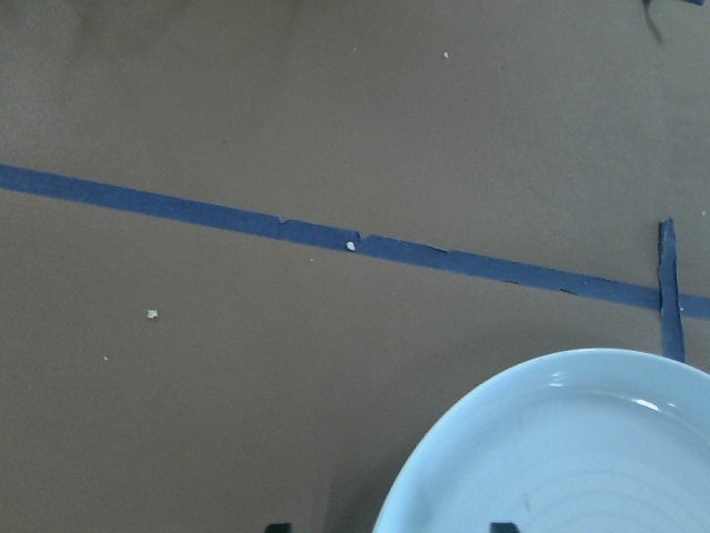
Measured in 3D, the distance from the spot at pixel x=659, y=478 to the spot at pixel x=182, y=420 is 17.3 centimetres.
Measured in 3D, the distance from the spot at pixel x=678, y=307 to the spot at pixel x=209, y=414 is 19.8 centimetres.
Measured in 3D, the distance from the spot at pixel x=362, y=192 to the spot at pixel x=127, y=293 is 10.0 centimetres.
